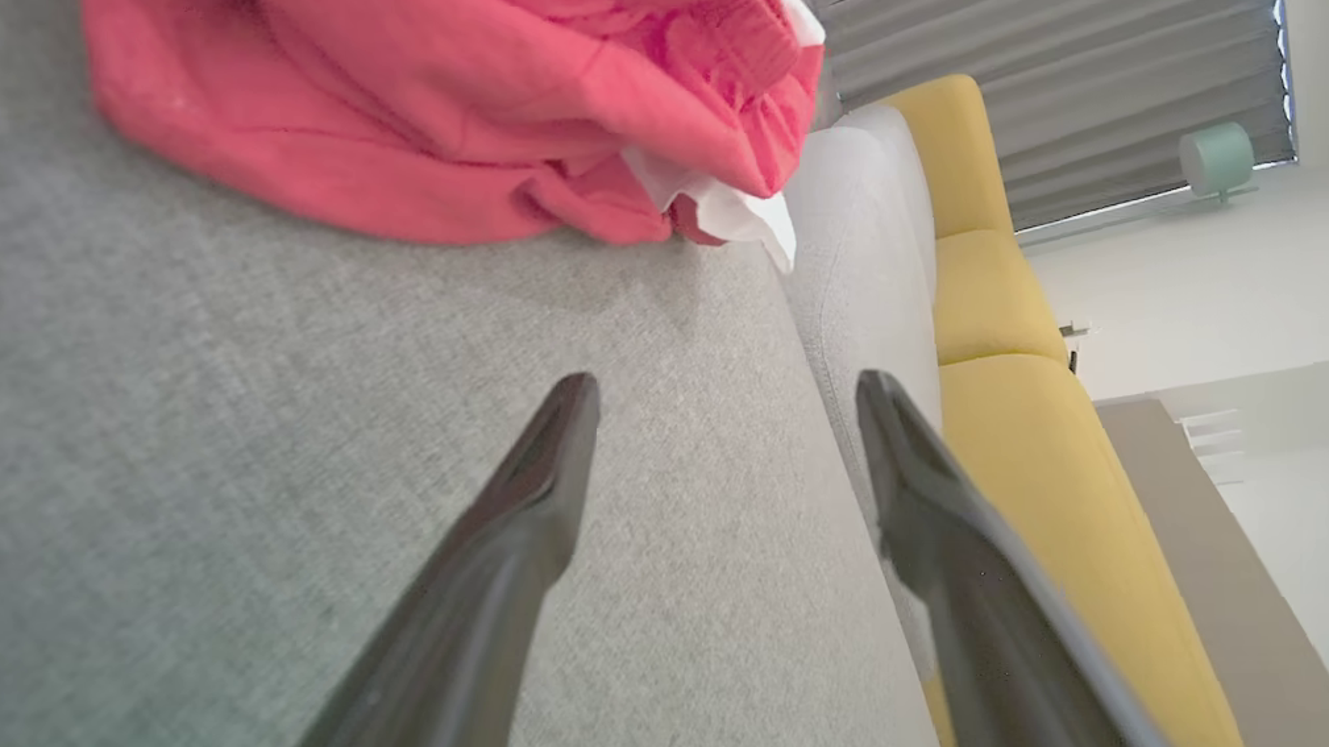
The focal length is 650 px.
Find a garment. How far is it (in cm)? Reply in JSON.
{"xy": [410, 20], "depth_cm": 10.4}
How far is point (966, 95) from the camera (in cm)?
266.3
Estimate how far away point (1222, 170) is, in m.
2.73
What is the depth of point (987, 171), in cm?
270.6
